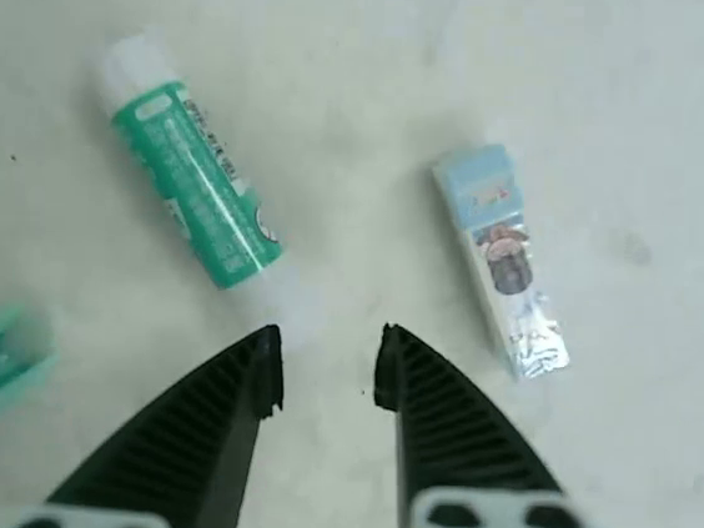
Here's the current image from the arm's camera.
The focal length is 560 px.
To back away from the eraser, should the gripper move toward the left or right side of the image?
Left
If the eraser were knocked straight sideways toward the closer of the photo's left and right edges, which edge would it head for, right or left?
Right
